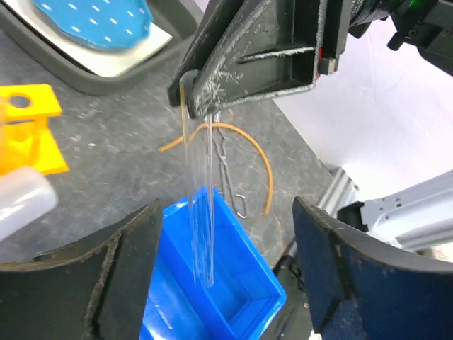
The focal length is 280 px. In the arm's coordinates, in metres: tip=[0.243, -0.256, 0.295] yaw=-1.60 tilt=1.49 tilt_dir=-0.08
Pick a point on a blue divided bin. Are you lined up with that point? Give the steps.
Blue divided bin: pixel (238, 307)
Where the gripper would land if lowered straight down: (111, 291)
Error right in the image ≈ 0.193 m
Error up in the image ≈ -0.003 m
Image right, in the arm's axes = (cos(yaw), sin(yaw)) = (cos(-1.60), sin(-1.60)) = (-0.029, -1.000)
Image up, in the arm's axes = (-sin(yaw), cos(yaw)) = (1.000, -0.029)
Move = error right × image right + error up × image up = 0.193 × (-0.029, -1.000) + (-0.003) × (1.000, -0.029) = (-0.009, -0.193) m
New position = tip + move = (0.243, -0.256) + (-0.009, -0.193) = (0.234, -0.449) m
Distance to move = √((-0.009)² + (-0.193)²) = 0.193 m
Lined up (within 0.02 m)? 0.193 ≥ 0.02, so no
